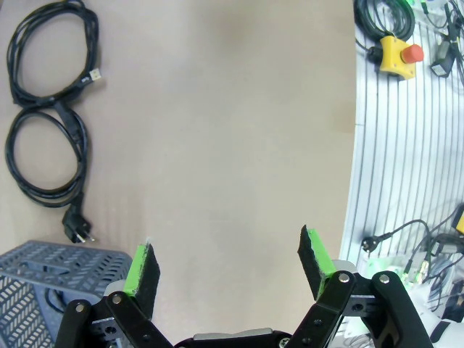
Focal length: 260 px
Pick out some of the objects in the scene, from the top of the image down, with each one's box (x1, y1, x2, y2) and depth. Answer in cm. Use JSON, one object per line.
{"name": "coiled black power cable", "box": [5, 0, 101, 242], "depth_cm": 26.6}
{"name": "coiled black power cable", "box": [354, 0, 415, 41], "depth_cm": 42.7}
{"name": "black power plug", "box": [62, 192, 95, 243], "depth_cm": 30.1}
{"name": "black power plug", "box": [362, 233, 393, 253], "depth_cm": 49.1}
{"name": "gray plastic basket", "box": [0, 241, 131, 348], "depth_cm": 29.2}

